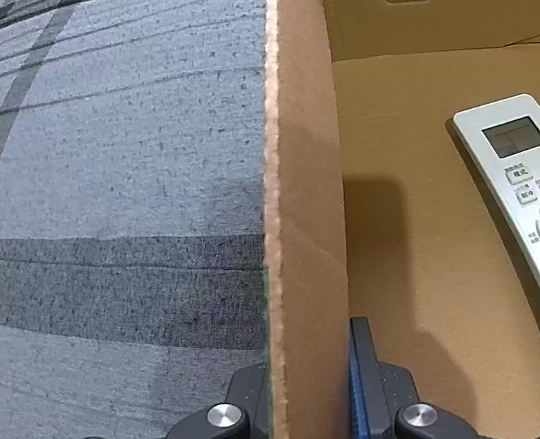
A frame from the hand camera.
**Question:** Tell me the distance from the camera to the spot at (459, 104).
[1] 29.9 centimetres [2] 14.1 centimetres [3] 43.5 centimetres [4] 20.5 centimetres
**Answer:** [4] 20.5 centimetres

**Question:** Tell me the distance from the camera to the plaid sheet seen at (56, 100).
[1] 43.6 centimetres [2] 66.8 centimetres [3] 28.4 centimetres
**Answer:** [3] 28.4 centimetres

**Question:** Tell me the distance from the camera to the spot at (449, 286).
[1] 37.3 centimetres [2] 17.1 centimetres
**Answer:** [2] 17.1 centimetres

